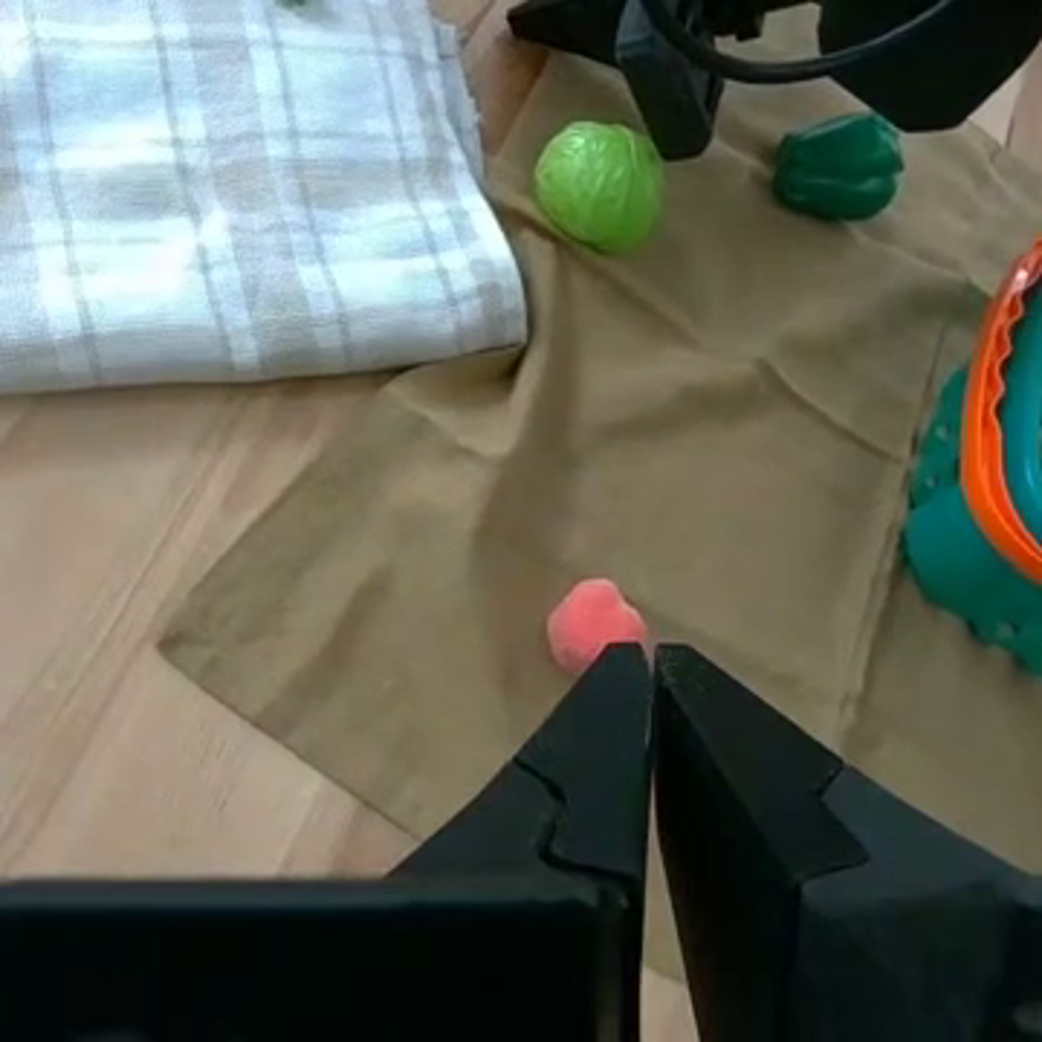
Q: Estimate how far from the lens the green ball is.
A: Depth: 14 inches.
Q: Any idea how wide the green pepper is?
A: 2 inches, roughly.
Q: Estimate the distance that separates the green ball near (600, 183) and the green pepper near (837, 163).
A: roughly 5 inches
